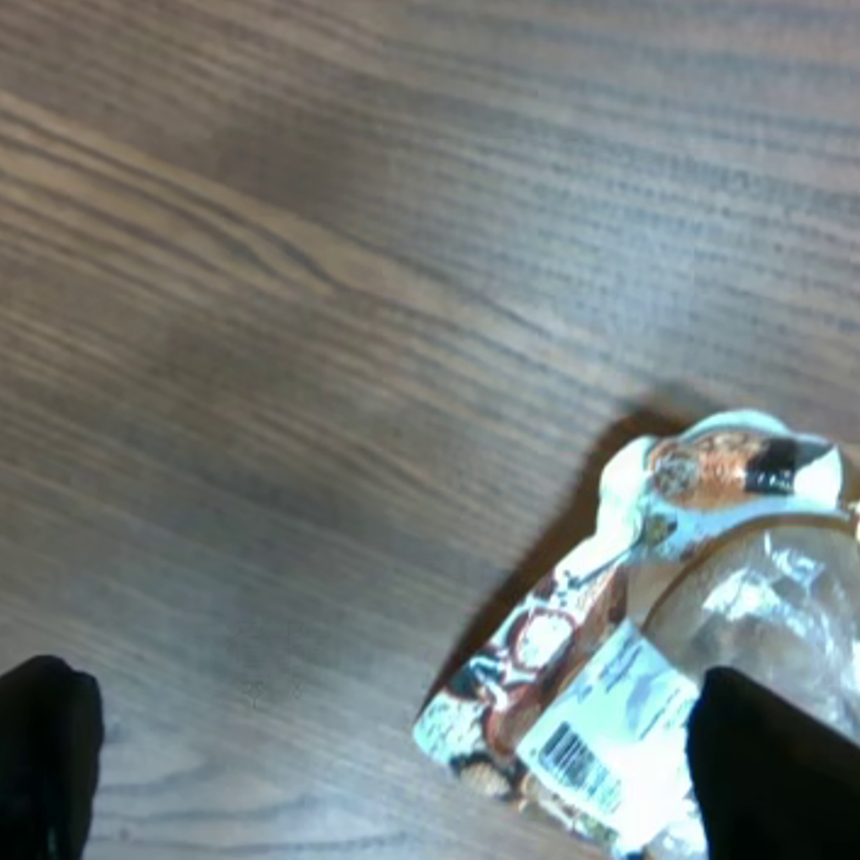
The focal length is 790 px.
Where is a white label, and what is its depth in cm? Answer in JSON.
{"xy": [602, 749], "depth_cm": 22.0}
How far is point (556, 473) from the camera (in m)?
0.228
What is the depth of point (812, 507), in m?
0.213
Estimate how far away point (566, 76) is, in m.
0.211
